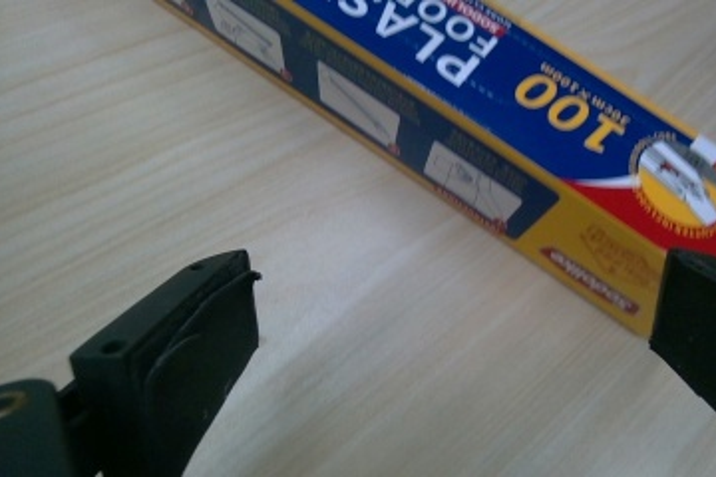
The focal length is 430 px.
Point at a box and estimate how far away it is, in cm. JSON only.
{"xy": [571, 167], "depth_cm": 13.4}
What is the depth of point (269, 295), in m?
0.154
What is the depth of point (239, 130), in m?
0.177
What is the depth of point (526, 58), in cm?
14.5
